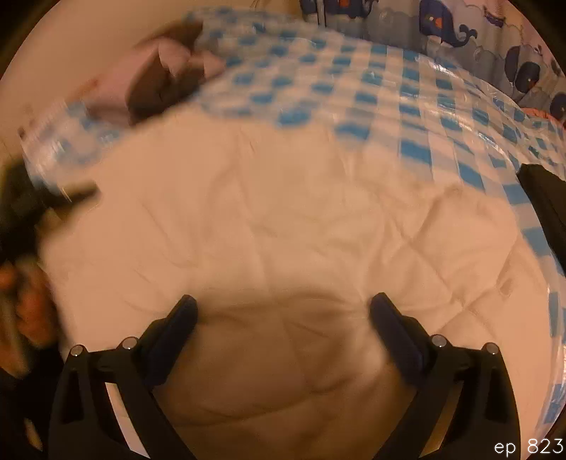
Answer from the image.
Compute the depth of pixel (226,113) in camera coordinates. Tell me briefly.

Approximately 0.387 metres.

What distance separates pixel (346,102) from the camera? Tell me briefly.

0.436 metres, roughly.

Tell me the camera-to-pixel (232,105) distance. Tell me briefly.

Maybe 0.410 metres.

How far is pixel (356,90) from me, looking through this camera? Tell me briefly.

About 0.457 metres from the camera.

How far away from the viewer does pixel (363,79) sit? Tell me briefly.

0.469 metres, roughly.

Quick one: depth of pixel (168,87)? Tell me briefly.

Maybe 0.360 metres.

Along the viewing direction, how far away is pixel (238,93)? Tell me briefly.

It's 0.452 metres away.

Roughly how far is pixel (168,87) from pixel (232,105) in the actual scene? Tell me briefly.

Close to 0.169 metres.

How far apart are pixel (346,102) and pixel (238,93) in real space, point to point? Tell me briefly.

Best guess: 0.267 metres.

